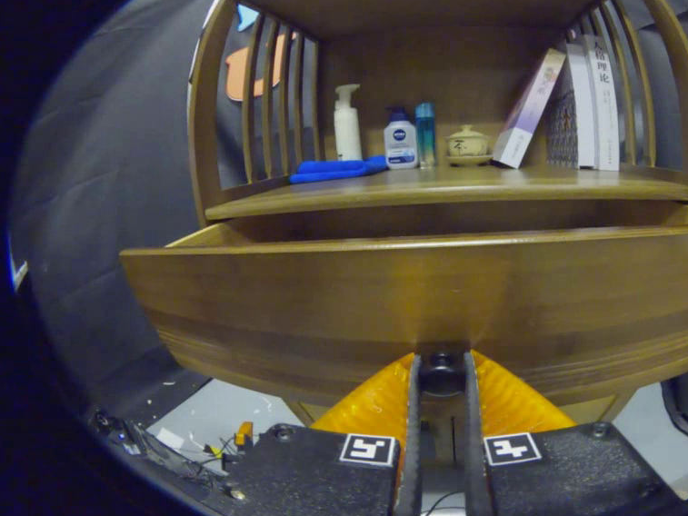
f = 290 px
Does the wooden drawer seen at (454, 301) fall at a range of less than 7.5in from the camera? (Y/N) Y
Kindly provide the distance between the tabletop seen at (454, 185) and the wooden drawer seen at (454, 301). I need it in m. 0.141
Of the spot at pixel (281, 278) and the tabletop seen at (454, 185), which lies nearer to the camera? spot at pixel (281, 278)
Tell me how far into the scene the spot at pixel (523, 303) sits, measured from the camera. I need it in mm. 112
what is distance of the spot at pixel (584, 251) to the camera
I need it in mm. 92
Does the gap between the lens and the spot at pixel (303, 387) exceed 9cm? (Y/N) Y
